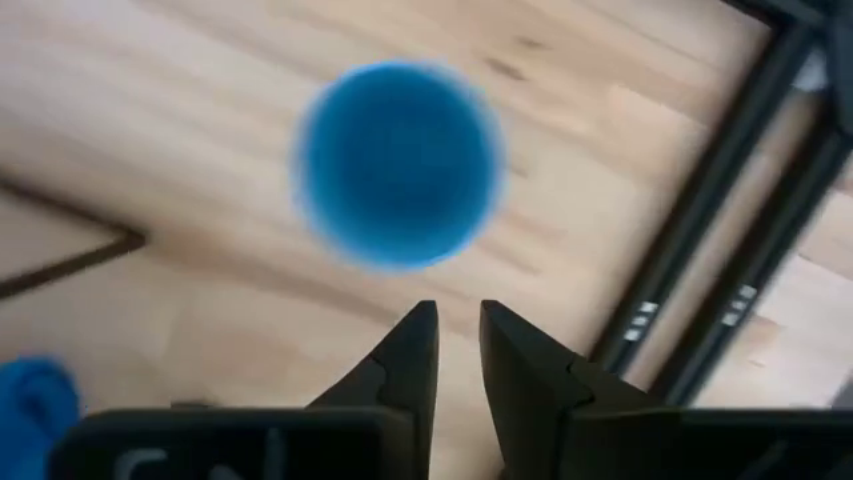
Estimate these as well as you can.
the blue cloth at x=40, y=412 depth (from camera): 28.6cm
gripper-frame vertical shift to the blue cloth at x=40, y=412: down 15.2cm
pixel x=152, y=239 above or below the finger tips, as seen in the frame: above
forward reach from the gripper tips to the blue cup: 9.3cm
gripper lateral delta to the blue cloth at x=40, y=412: left 26.7cm
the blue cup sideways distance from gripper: left 2.2cm
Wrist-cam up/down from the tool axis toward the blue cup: up
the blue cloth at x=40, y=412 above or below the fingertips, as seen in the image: below
